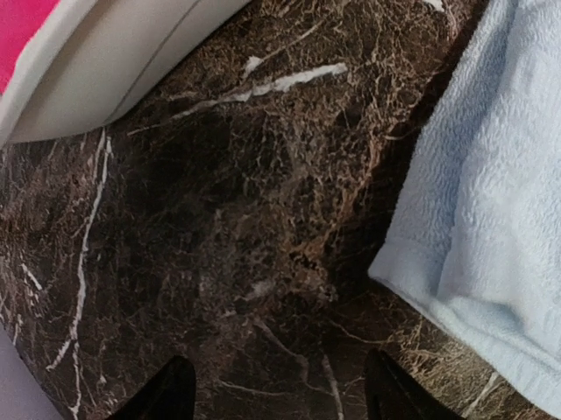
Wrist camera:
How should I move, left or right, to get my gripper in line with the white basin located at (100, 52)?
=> Left.
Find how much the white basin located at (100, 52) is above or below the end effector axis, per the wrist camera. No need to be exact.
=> 4 inches up.
